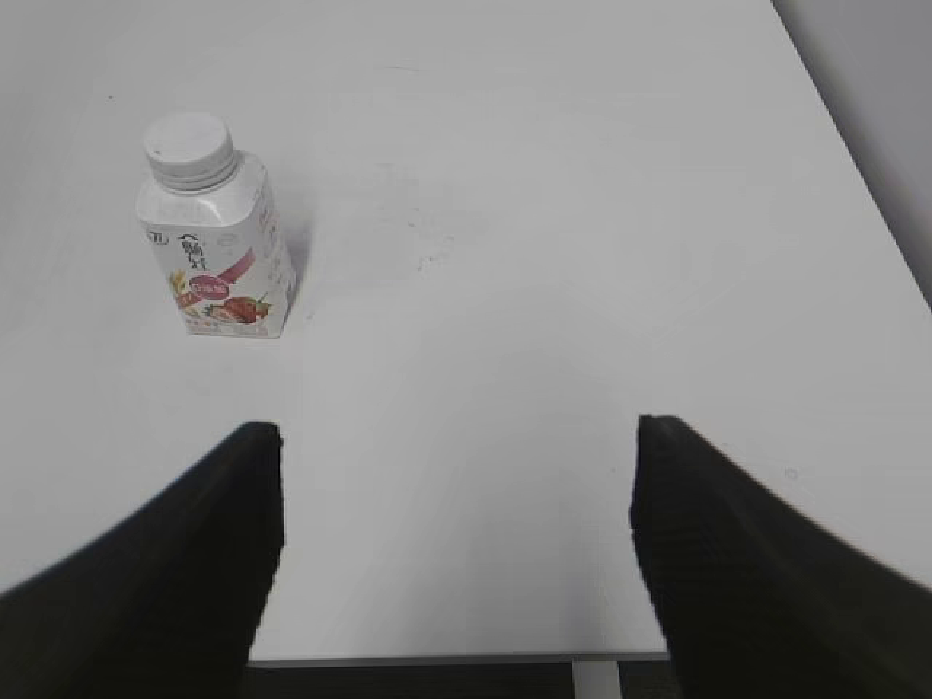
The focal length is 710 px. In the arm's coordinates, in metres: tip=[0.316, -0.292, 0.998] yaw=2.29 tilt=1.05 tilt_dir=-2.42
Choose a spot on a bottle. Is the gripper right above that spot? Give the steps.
Bottle: at (220, 262)
Going straight down, the gripper lands at: (449, 696)
Gap right in the image: about -0.117 m
Gap up in the image: about 0.189 m
Image right, in the arm's axes = (cos(yaw), sin(yaw)) = (cos(2.29), sin(2.29)) = (-0.659, 0.752)
Image up, in the arm's axes = (-sin(yaw), cos(yaw)) = (-0.752, -0.659)
Move = gap right * image right + gap up * image up = -0.117 * (-0.659, 0.752) + 0.189 * (-0.752, -0.659) = (-0.065, -0.213) m
Target = tip + move = (0.316, -0.292) + (-0.065, -0.213) = (0.251, -0.505) m
Distance to move = sqrt((-0.065)^2 + (-0.213)^2) = 0.223 m
Lined up (within 0.02 m)? 0.223 >= 0.02, so no
